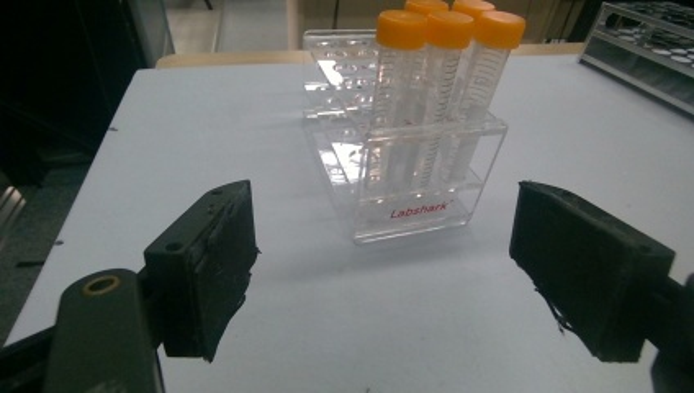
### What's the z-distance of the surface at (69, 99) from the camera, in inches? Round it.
45 inches

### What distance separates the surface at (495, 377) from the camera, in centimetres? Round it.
16 centimetres

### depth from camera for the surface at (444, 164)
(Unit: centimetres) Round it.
20 centimetres

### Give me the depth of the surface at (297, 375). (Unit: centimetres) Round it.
15 centimetres

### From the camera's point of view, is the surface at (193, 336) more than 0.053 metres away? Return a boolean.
true

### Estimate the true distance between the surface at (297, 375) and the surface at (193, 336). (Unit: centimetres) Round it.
10 centimetres

